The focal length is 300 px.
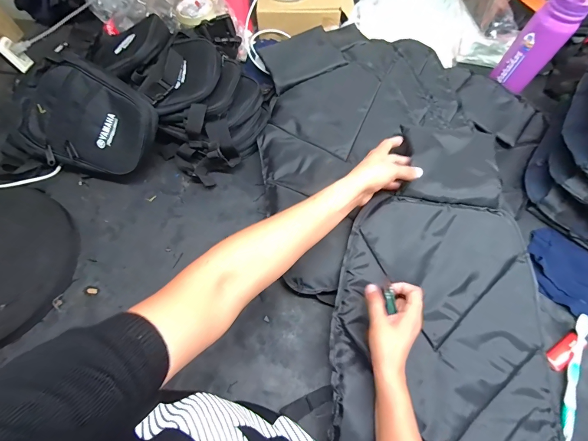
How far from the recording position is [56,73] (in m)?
0.540

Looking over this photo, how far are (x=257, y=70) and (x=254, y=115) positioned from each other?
20.1 centimetres

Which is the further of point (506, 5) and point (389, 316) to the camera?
point (506, 5)

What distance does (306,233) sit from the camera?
357 mm

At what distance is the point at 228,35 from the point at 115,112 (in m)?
0.336

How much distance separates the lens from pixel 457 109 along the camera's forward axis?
1.926 ft

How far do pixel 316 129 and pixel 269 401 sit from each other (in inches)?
17.87

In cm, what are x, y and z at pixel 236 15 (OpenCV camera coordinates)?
(-13.6, -48.9, 72.3)

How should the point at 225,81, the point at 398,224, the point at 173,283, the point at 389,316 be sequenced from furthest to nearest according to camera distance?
1. the point at 225,81
2. the point at 398,224
3. the point at 389,316
4. the point at 173,283

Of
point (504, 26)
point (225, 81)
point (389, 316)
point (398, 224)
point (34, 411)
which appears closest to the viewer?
point (34, 411)

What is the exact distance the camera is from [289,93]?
2.023 ft

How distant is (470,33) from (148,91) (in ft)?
2.460

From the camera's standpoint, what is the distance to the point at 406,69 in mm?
613

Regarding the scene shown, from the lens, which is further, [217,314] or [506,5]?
[506,5]

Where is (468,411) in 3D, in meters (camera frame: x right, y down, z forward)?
(0.236, 0.259, 0.390)

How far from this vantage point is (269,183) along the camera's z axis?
0.553 meters

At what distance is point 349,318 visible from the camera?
1.417 feet

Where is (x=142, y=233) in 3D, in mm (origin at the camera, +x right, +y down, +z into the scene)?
(-267, 23, 531)

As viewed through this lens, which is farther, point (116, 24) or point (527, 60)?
point (116, 24)

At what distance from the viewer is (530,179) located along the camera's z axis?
55.3 cm

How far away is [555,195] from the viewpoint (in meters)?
0.518

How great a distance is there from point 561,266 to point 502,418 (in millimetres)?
277

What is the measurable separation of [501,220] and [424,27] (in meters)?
0.587
